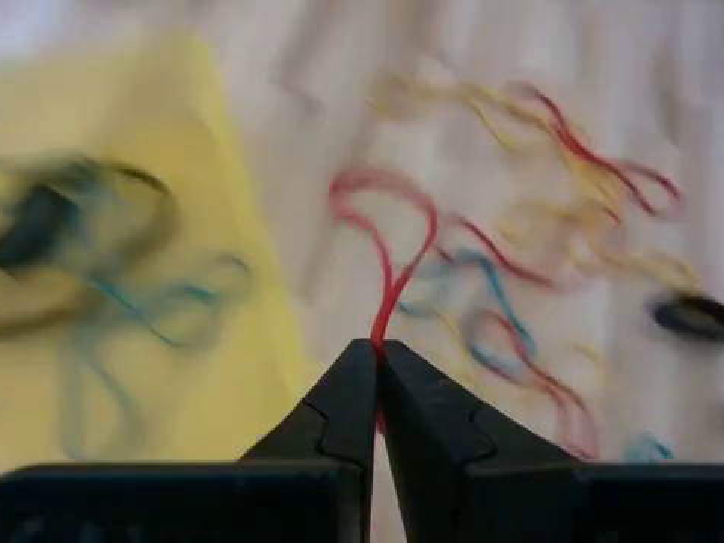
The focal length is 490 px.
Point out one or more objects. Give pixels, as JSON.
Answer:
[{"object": "red rubber band", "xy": [386, 242]}]

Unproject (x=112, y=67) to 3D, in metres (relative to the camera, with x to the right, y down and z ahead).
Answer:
(-0.185, -0.151, 0.350)

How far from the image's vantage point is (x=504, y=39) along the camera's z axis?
410mm

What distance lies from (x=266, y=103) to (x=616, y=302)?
275 millimetres

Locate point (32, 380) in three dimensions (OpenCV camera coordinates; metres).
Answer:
(-0.180, 0.060, 0.254)

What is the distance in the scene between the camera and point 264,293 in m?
0.292

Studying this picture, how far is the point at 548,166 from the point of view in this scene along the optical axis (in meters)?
0.360

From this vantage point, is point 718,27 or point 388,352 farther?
point 718,27

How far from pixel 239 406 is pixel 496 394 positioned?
147 millimetres

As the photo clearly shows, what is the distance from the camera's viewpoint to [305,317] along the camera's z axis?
0.954ft

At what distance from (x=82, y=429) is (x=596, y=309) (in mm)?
310

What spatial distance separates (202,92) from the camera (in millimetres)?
351

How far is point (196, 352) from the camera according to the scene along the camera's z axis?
27.1 cm

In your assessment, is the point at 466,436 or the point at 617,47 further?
the point at 617,47

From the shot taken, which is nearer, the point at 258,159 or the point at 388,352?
the point at 388,352

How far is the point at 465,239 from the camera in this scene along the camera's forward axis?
12.87 inches

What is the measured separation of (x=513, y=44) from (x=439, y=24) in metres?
0.063

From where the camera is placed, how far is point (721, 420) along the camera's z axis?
298 millimetres
